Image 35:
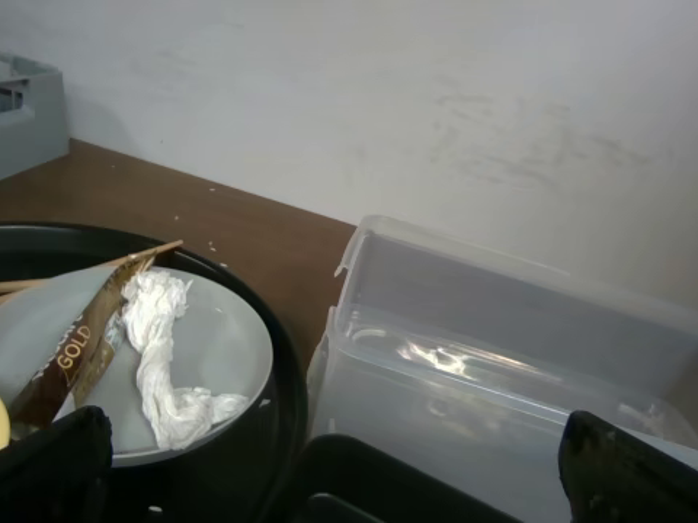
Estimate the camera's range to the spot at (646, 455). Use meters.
0.074 m

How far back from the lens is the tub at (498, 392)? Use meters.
0.239 m

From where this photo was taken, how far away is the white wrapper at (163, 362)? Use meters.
0.322 m

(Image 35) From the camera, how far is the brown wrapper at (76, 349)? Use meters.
0.281 m

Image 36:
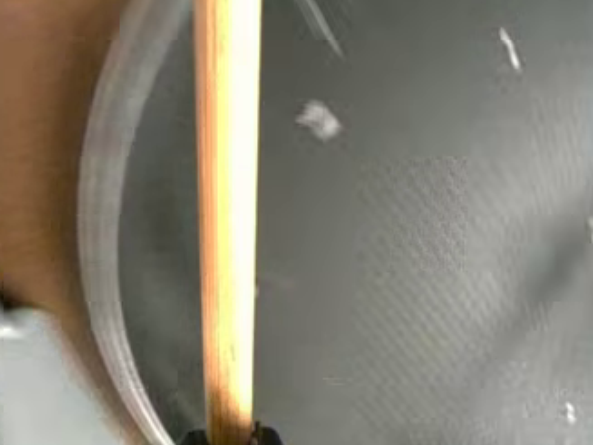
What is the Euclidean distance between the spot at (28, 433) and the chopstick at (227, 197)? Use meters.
0.182 m

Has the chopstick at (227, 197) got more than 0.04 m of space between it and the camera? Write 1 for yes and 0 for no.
1

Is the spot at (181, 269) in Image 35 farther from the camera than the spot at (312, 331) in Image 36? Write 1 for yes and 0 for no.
1

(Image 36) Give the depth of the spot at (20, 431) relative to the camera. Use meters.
0.208 m

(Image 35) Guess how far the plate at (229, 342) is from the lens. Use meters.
0.356 m

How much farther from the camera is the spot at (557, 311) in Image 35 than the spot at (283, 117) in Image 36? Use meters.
0.183 m

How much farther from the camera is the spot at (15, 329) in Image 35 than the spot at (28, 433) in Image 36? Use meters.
0.087 m

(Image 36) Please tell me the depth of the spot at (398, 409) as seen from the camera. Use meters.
0.273 m

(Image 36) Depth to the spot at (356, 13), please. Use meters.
0.217 m

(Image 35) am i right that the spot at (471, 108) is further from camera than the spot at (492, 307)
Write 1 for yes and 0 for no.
1

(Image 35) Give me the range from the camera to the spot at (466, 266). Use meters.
0.401 m

